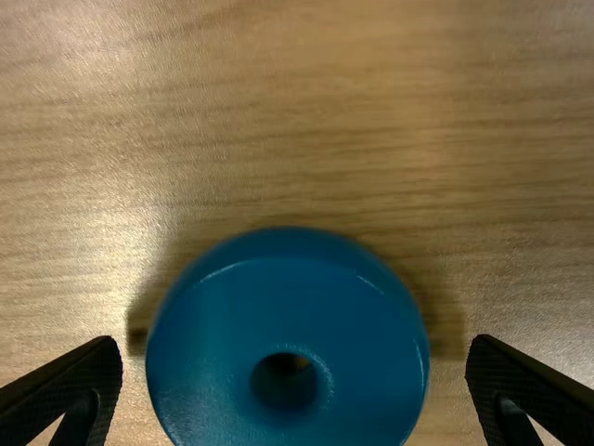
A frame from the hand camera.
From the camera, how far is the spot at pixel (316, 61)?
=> 8.2 centimetres
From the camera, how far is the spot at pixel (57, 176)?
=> 9.0 centimetres
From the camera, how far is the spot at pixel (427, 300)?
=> 9.4 centimetres
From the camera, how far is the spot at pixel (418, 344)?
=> 7.6 centimetres
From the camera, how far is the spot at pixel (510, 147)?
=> 8.5 centimetres
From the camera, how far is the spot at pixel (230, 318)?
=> 7.6 centimetres
